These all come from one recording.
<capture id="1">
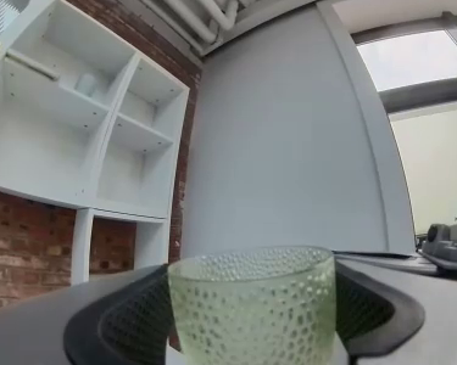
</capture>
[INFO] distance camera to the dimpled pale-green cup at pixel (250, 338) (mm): 54
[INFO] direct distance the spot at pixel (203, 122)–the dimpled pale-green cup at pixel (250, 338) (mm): 1288
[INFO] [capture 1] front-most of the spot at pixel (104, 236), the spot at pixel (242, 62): spot at pixel (104, 236)
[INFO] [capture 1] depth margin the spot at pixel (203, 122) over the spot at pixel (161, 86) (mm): 410
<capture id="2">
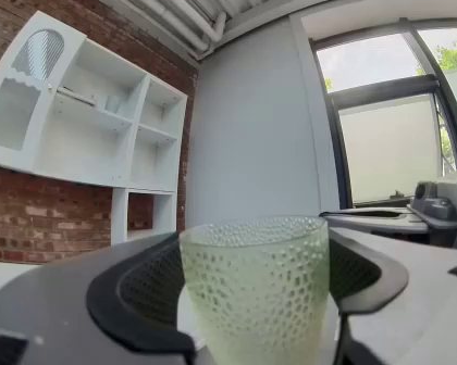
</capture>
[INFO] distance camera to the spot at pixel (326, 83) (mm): 1056
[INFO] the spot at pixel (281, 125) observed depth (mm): 924
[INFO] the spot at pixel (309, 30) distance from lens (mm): 956
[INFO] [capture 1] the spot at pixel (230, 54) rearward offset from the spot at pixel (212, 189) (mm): 252
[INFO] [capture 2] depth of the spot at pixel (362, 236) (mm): 79
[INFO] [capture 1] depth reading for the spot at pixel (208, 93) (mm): 1304
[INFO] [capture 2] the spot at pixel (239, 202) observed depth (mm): 1069
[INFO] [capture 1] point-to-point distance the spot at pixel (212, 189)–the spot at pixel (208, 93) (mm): 760
